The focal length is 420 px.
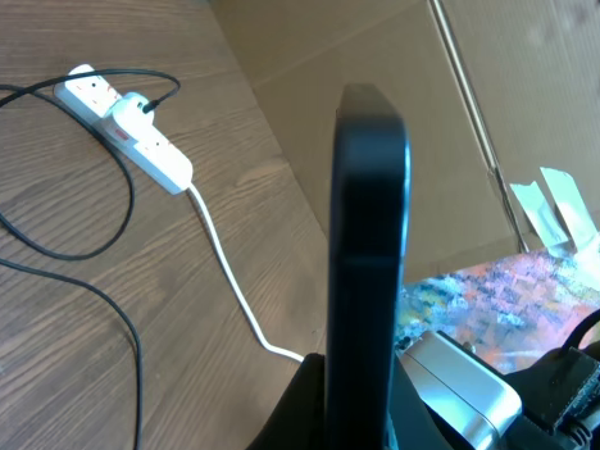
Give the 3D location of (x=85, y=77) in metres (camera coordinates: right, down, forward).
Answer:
(-0.267, -0.185, 0.541)

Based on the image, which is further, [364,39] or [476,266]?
[476,266]

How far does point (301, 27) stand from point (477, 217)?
0.58 metres

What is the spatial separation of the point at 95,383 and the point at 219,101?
57.4cm

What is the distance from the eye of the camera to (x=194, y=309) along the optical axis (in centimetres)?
61.0

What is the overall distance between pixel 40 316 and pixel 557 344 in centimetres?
110.2

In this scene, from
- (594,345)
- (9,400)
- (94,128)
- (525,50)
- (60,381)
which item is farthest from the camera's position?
(525,50)

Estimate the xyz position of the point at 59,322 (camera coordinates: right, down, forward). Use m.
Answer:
(-0.246, 0.100, 0.446)

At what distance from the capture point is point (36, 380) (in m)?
0.41

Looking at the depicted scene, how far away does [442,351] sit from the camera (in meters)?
0.15

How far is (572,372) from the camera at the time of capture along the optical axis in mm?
186

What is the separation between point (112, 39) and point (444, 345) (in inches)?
26.77

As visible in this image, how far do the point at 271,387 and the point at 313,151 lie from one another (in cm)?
54.8

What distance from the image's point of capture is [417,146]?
921mm

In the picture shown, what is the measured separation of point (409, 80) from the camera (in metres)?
0.87

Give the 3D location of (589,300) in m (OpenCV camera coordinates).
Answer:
(0.699, 0.183, 0.948)

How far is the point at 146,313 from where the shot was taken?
541 mm

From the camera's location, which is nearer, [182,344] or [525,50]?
[182,344]

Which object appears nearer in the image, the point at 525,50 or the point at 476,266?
the point at 525,50

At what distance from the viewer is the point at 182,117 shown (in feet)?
2.40

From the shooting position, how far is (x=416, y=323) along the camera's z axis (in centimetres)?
111.4

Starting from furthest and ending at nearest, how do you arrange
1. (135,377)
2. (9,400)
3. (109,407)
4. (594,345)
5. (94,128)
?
(94,128) > (135,377) > (109,407) > (9,400) > (594,345)

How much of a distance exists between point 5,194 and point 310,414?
0.49 m
